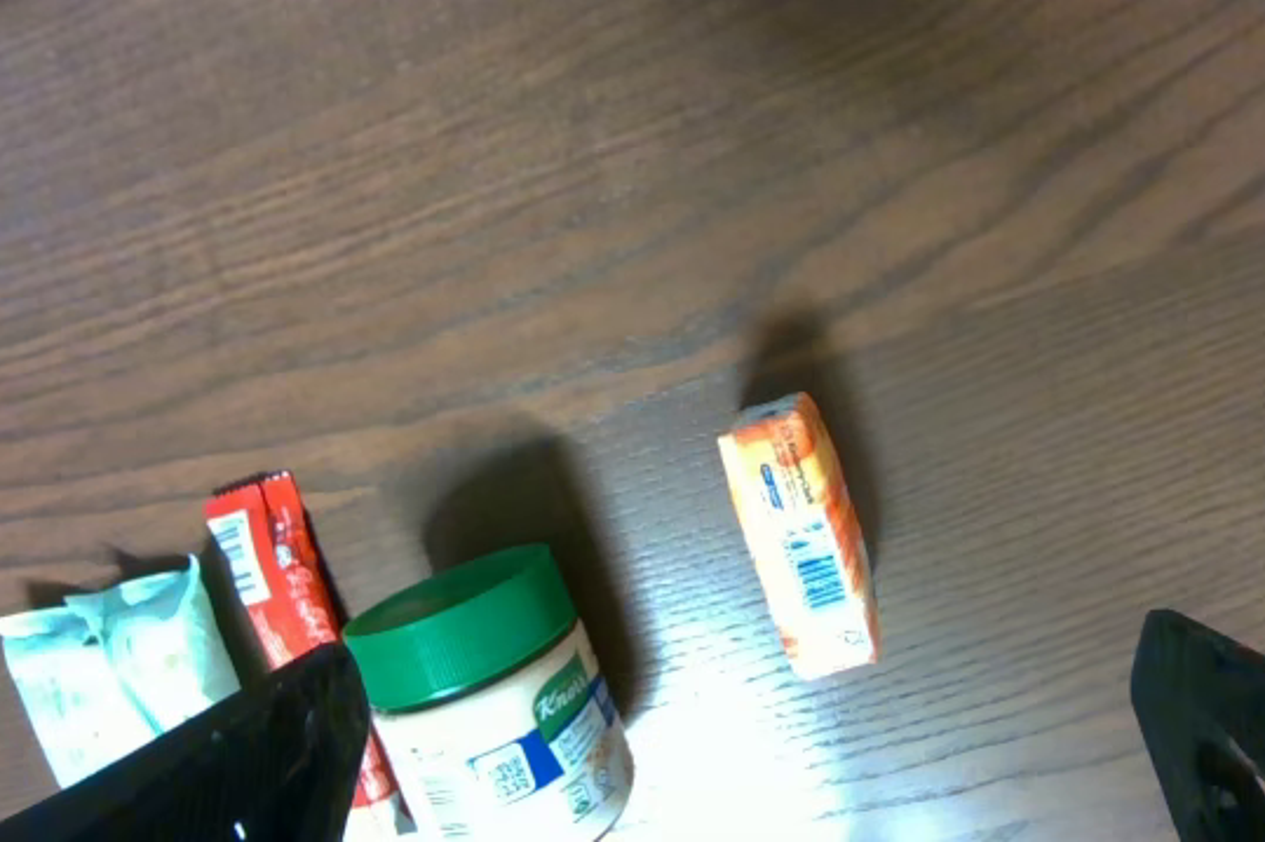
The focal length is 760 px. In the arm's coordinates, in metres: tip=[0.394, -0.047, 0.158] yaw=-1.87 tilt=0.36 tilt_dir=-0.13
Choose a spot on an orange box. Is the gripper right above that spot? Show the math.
Orange box: pixel (787, 481)
Going straight down, the gripper lands at: (757, 514)
Offset right in the picture ≈ 0.007 m
Offset up in the picture ≈ 0.010 m
Picture right, in the arm's axes = (cos(yaw), sin(yaw)) = (cos(-1.87), sin(-1.87)) = (-0.295, -0.956)
Picture up, in the arm's axes = (-sin(yaw), cos(yaw)) = (0.956, -0.295)
Move = offset right × picture right + offset up × picture up = 0.007 × (-0.295, -0.956) + 0.010 × (0.956, -0.295) = (0.007, -0.010) m
New position = tip + move = (0.394, -0.047) + (0.007, -0.010) = (0.401, -0.057) m
Distance to move = √(0.007² + (-0.010)²) = 0.012 m
Lined up (within 0.02 m)? 0.012 < 0.02, so yes
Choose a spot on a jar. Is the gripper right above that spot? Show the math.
Jar: pixel (494, 714)
Going straight down, the gripper lands at: (757, 514)
Offset right in the picture ≈ -0.072 m
Offset up in the picture ≈ -0.056 m
Picture right, in the arm's axes = (cos(yaw), sin(yaw)) = (cos(-1.87), sin(-1.87)) = (-0.295, -0.956)
Picture up, in the arm's axes = (-sin(yaw), cos(yaw)) = (0.956, -0.295)
Move = offset right × picture right + offset up × picture up = -0.072 × (-0.295, -0.956) + (-0.056) × (0.956, -0.295) = (-0.032, 0.085) m
New position = tip + move = (0.394, -0.047) + (-0.032, 0.085) = (0.362, 0.038) m
Distance to move = √((-0.032)² + 0.085²) = 0.091 m
Lined up (within 0.02 m)? 0.091 ≥ 0.02, so no
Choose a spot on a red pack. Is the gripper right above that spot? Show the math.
Red pack: pixel (254, 512)
Going straight down, the gripper lands at: (757, 514)
Offset right in the picture ≈ -0.180 m
Offset up in the picture ≈ -0.014 m
Picture right, in the arm's axes = (cos(yaw), sin(yaw)) = (cos(-1.87), sin(-1.87)) = (-0.295, -0.956)
Picture up, in the arm's axes = (-sin(yaw), cos(yaw)) = (0.956, -0.295)
Move = offset right × picture right + offset up × picture up = -0.180 × (-0.295, -0.956) + (-0.014) × (0.956, -0.295) = (0.040, 0.176) m
New position = tip + move = (0.394, -0.047) + (0.040, 0.176) = (0.434, 0.129) m
Distance to move = √(0.040² + 0.176²) = 0.180 m
Lined up (within 0.02 m)? 0.180 ≥ 0.02, so no
